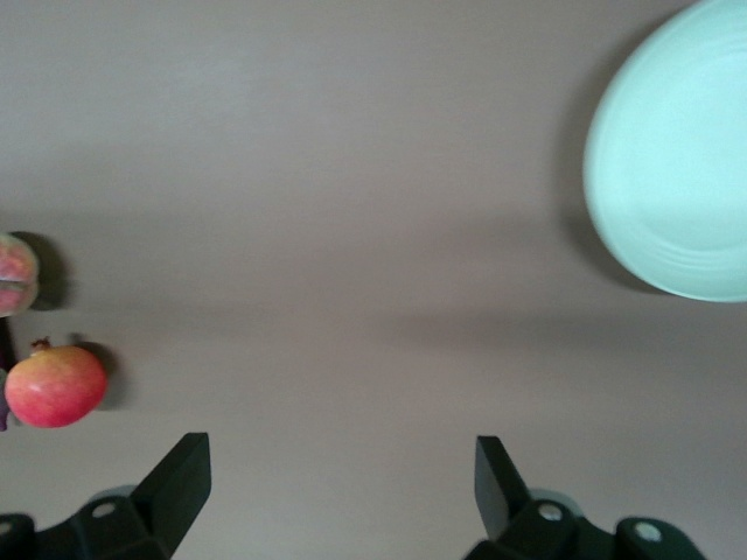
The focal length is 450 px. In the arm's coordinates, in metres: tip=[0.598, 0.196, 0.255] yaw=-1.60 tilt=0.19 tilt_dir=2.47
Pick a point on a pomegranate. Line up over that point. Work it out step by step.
Pomegranate: pixel (55, 387)
Going straight down, the gripper lands at: (393, 273)
Offset right in the picture ≈ -0.308 m
Offset up in the picture ≈ -0.099 m
Picture right, in the arm's axes = (cos(yaw), sin(yaw)) = (cos(-1.60), sin(-1.60)) = (-0.029, -1.000)
Picture up, in the arm's axes = (-sin(yaw), cos(yaw)) = (1.000, -0.029)
Move = offset right * picture right + offset up * picture up = -0.308 * (-0.029, -1.000) + (-0.099) * (1.000, -0.029) = (-0.090, 0.311) m
New position = tip + move = (0.598, 0.196) + (-0.090, 0.311) = (0.508, 0.507) m
Distance to move = sqrt((-0.090)^2 + 0.311^2) = 0.324 m
Already lined up (within 0.02 m)? 0.324 >= 0.02, so no
